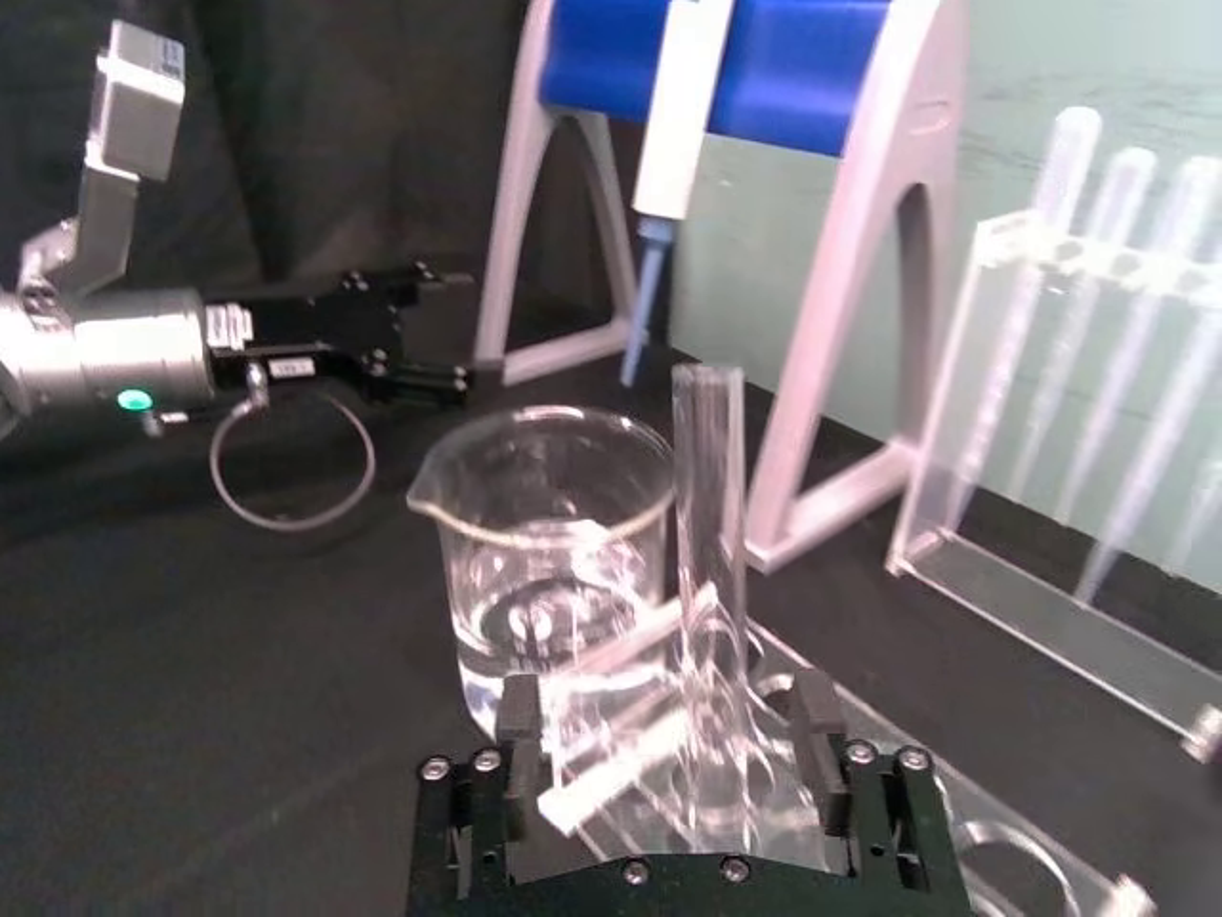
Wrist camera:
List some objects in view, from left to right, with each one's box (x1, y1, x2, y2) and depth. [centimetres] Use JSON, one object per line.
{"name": "glass beaker", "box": [407, 407, 672, 736], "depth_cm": 33.2}
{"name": "white pipette", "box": [621, 0, 735, 386], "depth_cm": 36.9}
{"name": "white pipette", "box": [947, 107, 1102, 529], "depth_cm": 29.5}
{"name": "white pipette", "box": [1006, 147, 1157, 502], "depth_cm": 28.9}
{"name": "white pipette", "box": [1054, 157, 1222, 525], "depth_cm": 27.6}
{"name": "white pipette", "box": [1075, 302, 1222, 604], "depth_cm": 30.0}

